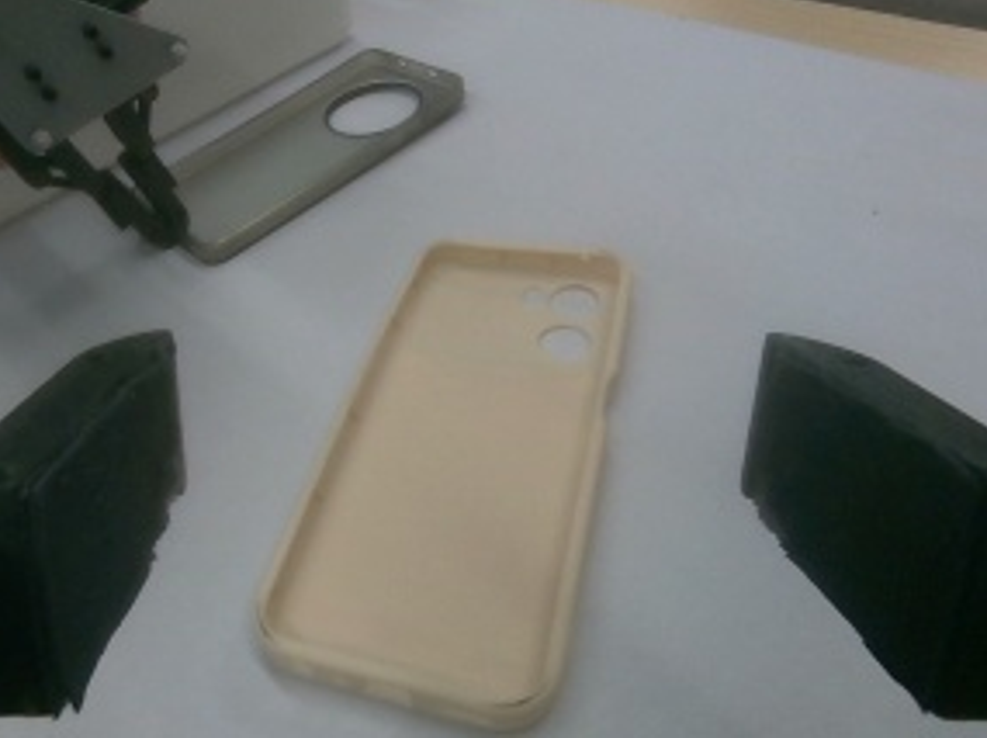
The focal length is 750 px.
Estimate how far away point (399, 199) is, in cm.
33.8
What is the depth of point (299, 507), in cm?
22.2
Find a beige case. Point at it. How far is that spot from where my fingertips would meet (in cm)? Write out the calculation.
Where the fingertips would meet: at (456, 380), depth ~ 11.2 cm
Beige case: at (420, 587), depth ~ 20.4 cm
Ahead = object depth - fingertip depth = 20.4 - 11.2 = 9.2 cm
Right of the fingertips ~ -0.2 cm
Down from the fingertips ~ 6.3 cm
Straight-line distance = sqrt(ahead**2 + right**2 + down**2) = sqrt(9.2**2 + (-0.2)**2 + 6.3**2) = 11.2 cm
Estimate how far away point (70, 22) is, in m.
0.215
